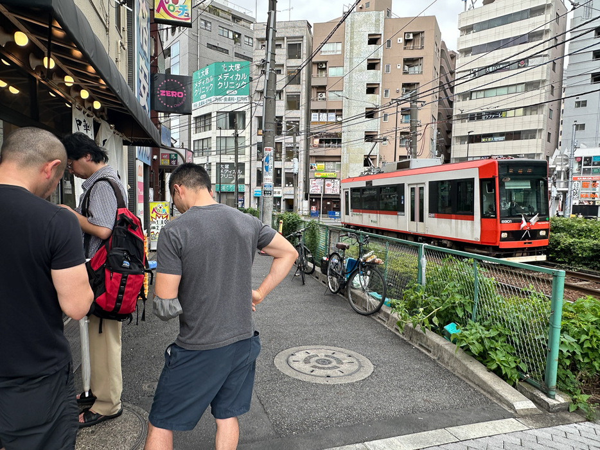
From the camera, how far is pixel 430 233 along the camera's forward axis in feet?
42.3

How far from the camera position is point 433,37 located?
4503 cm

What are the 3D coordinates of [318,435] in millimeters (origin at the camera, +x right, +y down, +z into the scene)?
(138, 1585, 2924)

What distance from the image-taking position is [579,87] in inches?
1948

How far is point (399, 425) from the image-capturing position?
309cm

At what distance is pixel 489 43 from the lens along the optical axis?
4672 cm

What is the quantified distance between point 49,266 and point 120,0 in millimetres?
10472

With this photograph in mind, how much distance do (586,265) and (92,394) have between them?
12308 mm

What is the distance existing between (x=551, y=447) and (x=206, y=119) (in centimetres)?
5375

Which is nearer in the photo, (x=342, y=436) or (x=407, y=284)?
(x=342, y=436)

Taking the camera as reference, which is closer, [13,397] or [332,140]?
[13,397]

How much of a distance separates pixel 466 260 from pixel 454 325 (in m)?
0.76

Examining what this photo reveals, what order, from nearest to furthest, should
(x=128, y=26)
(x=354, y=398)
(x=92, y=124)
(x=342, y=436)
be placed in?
(x=342, y=436) → (x=354, y=398) → (x=92, y=124) → (x=128, y=26)

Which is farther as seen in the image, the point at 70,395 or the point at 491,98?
the point at 491,98

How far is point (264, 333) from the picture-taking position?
515 cm

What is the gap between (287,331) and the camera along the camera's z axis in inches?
207

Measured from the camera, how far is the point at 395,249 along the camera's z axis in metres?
6.13

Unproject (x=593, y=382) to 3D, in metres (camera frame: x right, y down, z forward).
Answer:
(2.82, 1.51, 3.74)

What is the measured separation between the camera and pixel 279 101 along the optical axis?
48.0m

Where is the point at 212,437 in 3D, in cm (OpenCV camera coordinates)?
(-64, 156, 286)

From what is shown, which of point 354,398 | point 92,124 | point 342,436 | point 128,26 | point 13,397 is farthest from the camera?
point 128,26

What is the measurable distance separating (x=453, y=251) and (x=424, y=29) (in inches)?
1893

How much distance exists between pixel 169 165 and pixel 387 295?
15.6m
